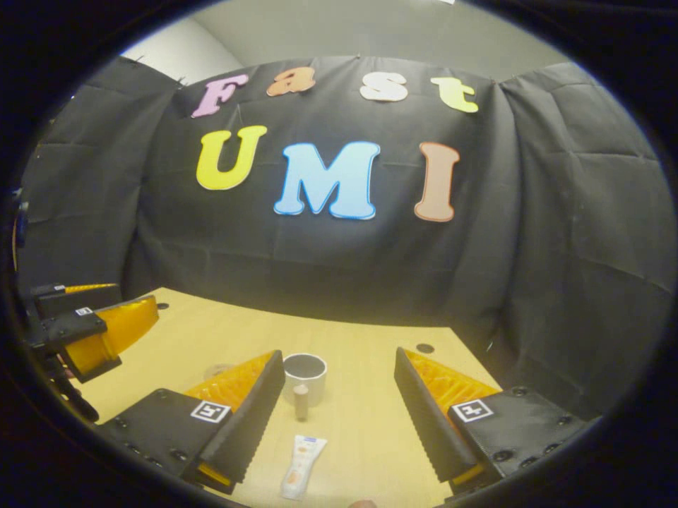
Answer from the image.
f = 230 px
Could you check which is nearer to the camera, point (251, 263) or point (255, 367)?
Answer: point (255, 367)
Point (461, 173) — depth (m)?
Answer: 0.742
Is point (445, 334) in front of point (214, 240), as seen from the camera? Yes or no?
Answer: Yes.
